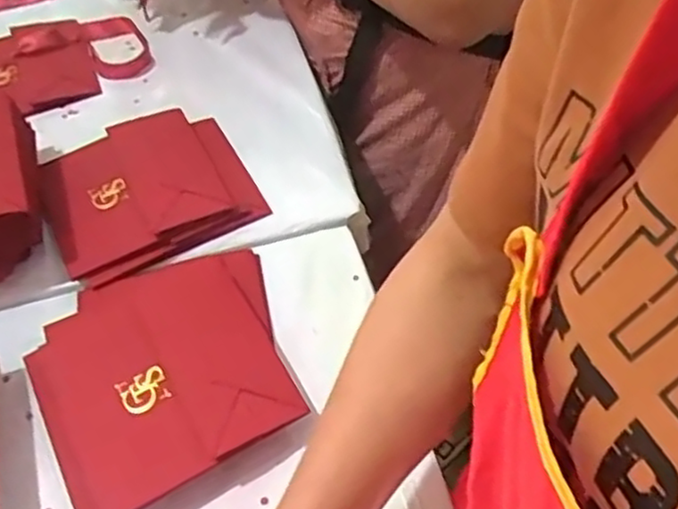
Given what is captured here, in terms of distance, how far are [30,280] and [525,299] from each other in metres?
0.47

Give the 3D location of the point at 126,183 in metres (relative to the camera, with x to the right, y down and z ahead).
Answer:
(-0.182, -0.061, 0.609)

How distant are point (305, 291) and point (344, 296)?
1.20 inches

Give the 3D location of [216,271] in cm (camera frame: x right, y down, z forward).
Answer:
(-9.5, 1.3, 55.3)

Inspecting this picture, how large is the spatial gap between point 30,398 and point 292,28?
470 millimetres

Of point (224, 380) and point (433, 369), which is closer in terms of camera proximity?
point (433, 369)

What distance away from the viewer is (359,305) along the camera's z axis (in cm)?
54.5

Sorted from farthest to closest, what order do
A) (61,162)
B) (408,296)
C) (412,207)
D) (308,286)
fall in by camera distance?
(412,207)
(61,162)
(308,286)
(408,296)

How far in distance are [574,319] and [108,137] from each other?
543 mm

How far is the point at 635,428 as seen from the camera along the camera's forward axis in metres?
0.17

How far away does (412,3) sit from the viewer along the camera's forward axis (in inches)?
23.06

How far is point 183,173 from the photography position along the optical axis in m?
0.61

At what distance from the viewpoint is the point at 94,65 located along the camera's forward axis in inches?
29.70

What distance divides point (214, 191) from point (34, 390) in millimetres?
205

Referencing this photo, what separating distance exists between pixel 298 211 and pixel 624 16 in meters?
0.42

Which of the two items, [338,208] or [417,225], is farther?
[417,225]

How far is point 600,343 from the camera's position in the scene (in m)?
0.18

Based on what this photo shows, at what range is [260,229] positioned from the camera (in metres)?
0.59

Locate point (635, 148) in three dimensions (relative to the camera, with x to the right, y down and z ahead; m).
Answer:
(0.079, -0.028, 0.188)

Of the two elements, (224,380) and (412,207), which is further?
(412,207)

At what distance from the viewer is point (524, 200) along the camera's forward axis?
11.67 inches

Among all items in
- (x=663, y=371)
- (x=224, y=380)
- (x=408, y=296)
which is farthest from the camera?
(x=224, y=380)

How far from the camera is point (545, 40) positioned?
0.26 metres
